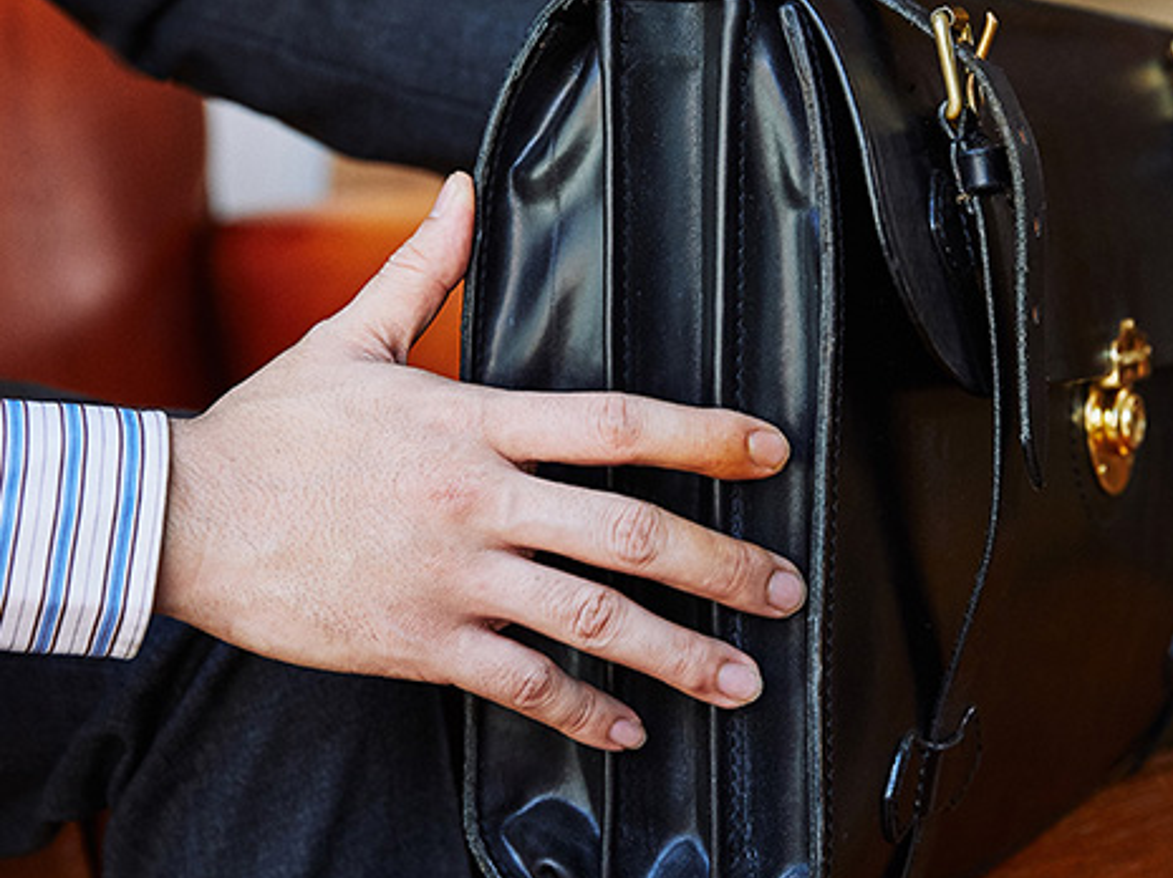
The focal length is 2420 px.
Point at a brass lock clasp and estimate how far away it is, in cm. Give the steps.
Position in the image: (1118, 409)
Edges: (1106, 490), (1131, 319)
Size in the image = √((1131 − 1106)² + (490 − 319)²) = 173 px
Physical size ≈ 5.9 cm
Distance from the camera = focal length × physical size ÷ size in the image = 2420 × 5.9 ÷ 173 = 82.5 cm
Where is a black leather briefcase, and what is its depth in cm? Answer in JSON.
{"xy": [911, 412], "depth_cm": 73.4}
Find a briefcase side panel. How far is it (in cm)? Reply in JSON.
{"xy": [672, 329], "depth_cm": 72.4}
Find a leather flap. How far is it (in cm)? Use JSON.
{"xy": [1078, 134], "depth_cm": 82.9}
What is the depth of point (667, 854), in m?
0.740
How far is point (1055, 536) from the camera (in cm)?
80.9
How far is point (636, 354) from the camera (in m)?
0.724
